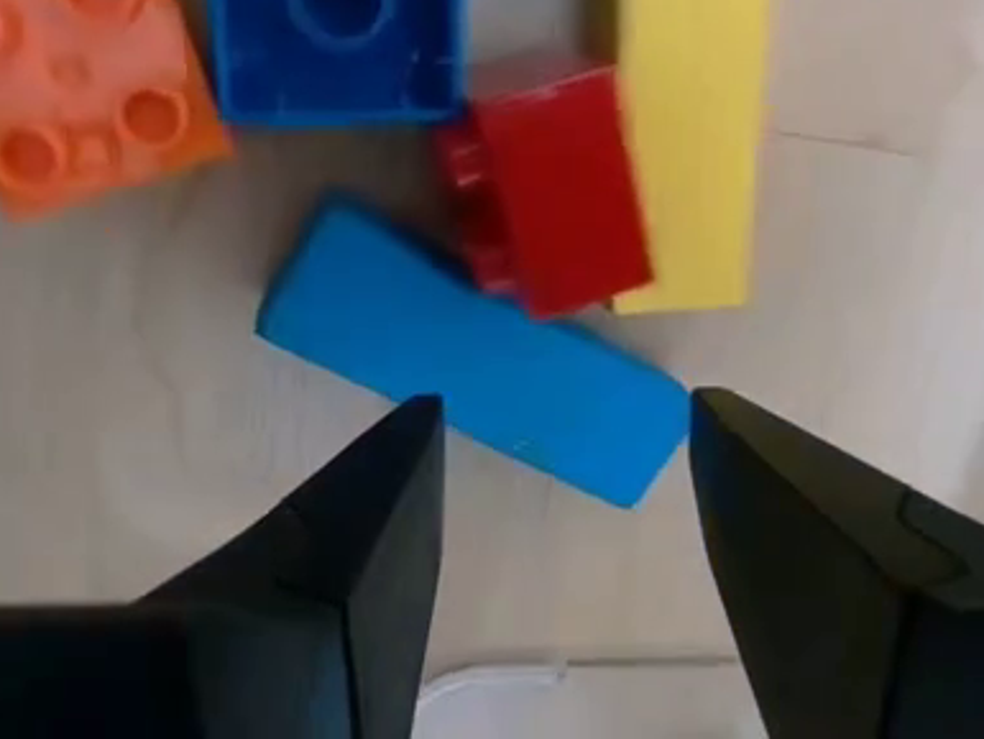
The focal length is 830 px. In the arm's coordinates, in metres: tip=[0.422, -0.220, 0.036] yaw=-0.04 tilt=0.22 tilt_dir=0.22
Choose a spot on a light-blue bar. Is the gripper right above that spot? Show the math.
Light-blue bar: pixel (474, 351)
Going straight down, the gripper lands at: (512, 355)
Gap right in the image ≈ -0.006 m
Gap up in the image ≈ 0.001 m
Image right, in the arm's axes = (cos(yaw), sin(yaw)) = (cos(-0.04), sin(-0.04)) = (0.999, -0.040)
Image up, in the arm's axes = (-sin(yaw), cos(yaw)) = (0.040, 0.999)
Move = gap right * image right + gap up * image up = -0.006 * (0.999, -0.040) + 0.001 * (0.040, 0.999) = (-0.006, 0.001) m
New position = tip + move = (0.422, -0.220) + (-0.006, 0.001) = (0.416, -0.219) m
Distance to move = sqrt((-0.006)^2 + 0.001^2) = 0.006 m
Lined up (within 0.02 m)? 0.006 < 0.02, so yes
